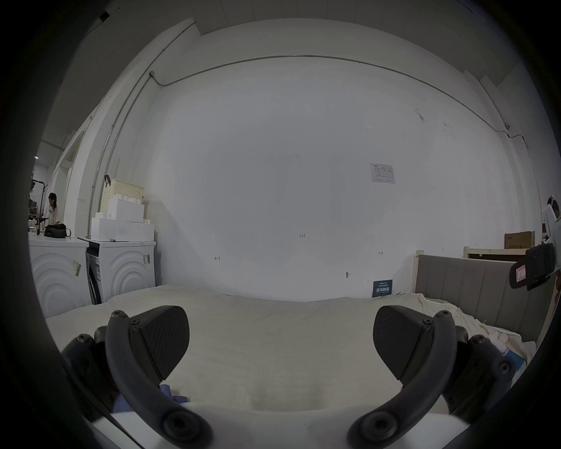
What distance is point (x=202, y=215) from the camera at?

Measured from the camera, point (x=202, y=215) is 125.7 centimeters away.

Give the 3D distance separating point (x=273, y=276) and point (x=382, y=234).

The vector from point (x=273, y=276) to point (x=382, y=234) has a length of 88.0 centimeters.

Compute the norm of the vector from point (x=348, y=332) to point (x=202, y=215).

The real-world distance between point (x=348, y=332) and point (x=202, y=215) is approximately 127.9 centimeters.

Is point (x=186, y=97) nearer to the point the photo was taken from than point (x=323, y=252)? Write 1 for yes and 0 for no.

0

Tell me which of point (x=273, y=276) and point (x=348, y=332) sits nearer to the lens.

Measured from the camera, the closer of point (x=273, y=276) and point (x=348, y=332) is point (x=348, y=332).

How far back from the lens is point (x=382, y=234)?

The estimated depth of point (x=382, y=234) from the camera is 110.9 centimeters.

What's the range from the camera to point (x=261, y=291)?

Along the camera's viewing axis, point (x=261, y=291) is 115.3 centimeters out.

